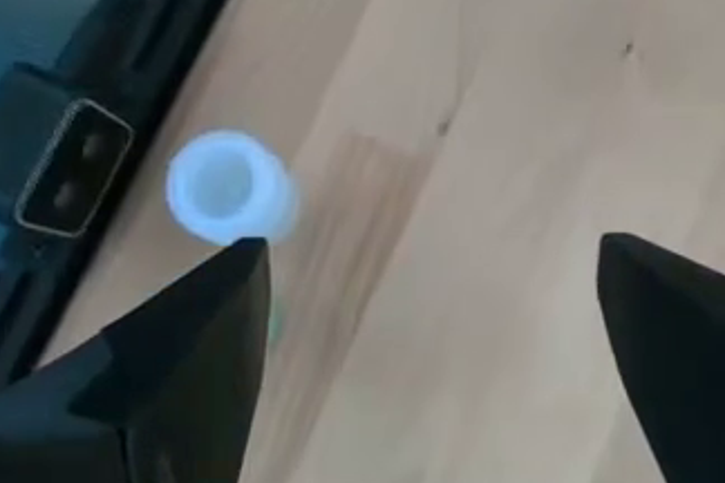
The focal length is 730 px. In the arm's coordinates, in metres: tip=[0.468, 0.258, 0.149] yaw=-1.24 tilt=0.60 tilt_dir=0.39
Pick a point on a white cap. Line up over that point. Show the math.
White cap: at (233, 200)
Where the gripper would land: (421, 298)
Gap right in the picture ≈ -0.054 m
Gap up in the picture ≈ 0.026 m
Picture right, in the arm's axes = (cos(yaw), sin(yaw)) = (cos(-1.24), sin(-1.24)) = (0.325, -0.946)
Picture up, in the arm's axes = (-sin(yaw), cos(yaw)) = (0.946, 0.325)
Move = gap right * picture right + gap up * picture up = -0.054 * (0.325, -0.946) + 0.026 * (0.946, 0.325) = (0.007, 0.060) m
New position = tip + move = (0.468, 0.258) + (0.007, 0.060) = (0.475, 0.318) m
Distance to move = sqrt(0.007^2 + 0.060^2) = 0.060 m
Lined up to begin with (within 0.02 m)? 0.060 >= 0.02, so no
